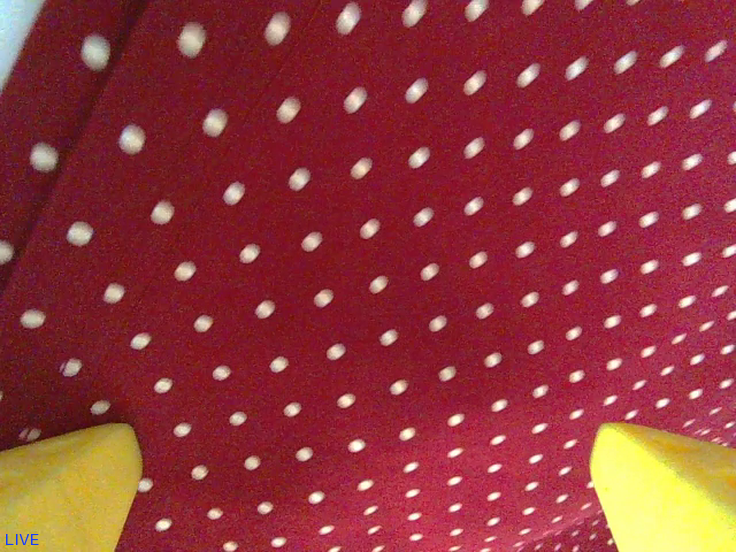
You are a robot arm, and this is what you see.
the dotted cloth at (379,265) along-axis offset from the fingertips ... 13 millimeters
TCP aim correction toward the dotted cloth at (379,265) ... 3 millimeters to the right, 36 millimeters up
